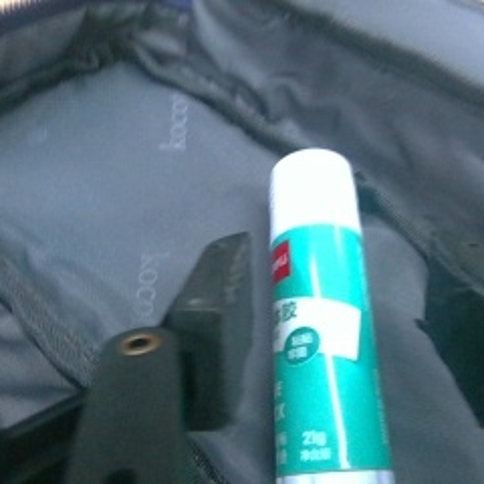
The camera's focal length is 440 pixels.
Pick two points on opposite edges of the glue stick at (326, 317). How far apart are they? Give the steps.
True size: about 1.9 cm
Edges: (274, 320), (369, 315)
Size in the image = sqrt((369 - 274)^2 + (320 - 315)^2) = 95 px
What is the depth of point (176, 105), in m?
0.16
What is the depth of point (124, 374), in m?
0.06
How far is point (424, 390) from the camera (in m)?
0.12
